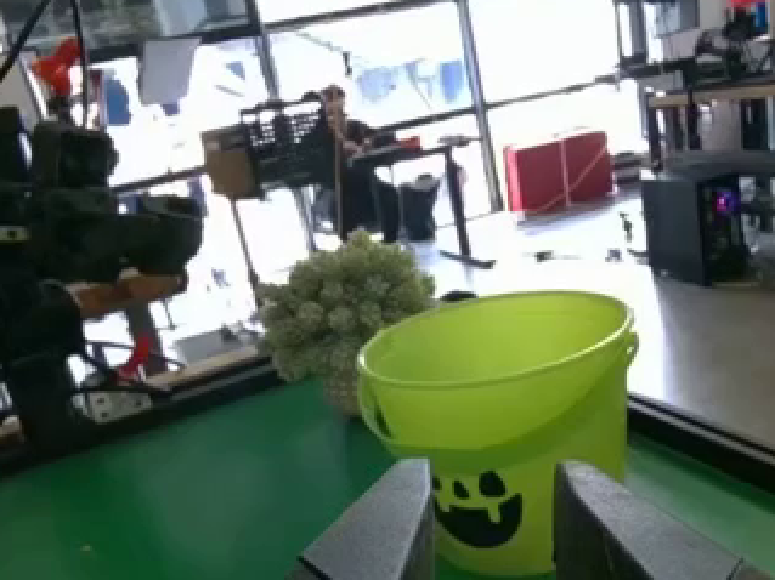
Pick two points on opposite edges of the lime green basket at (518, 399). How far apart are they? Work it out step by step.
Physical span ≈ 14.6 cm
Edge pixels: (499, 297), (499, 573)
Span in pixels = 573 - 297 = 276 px
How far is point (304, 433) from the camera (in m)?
0.658
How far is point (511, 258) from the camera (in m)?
3.250
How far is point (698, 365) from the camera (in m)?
2.627
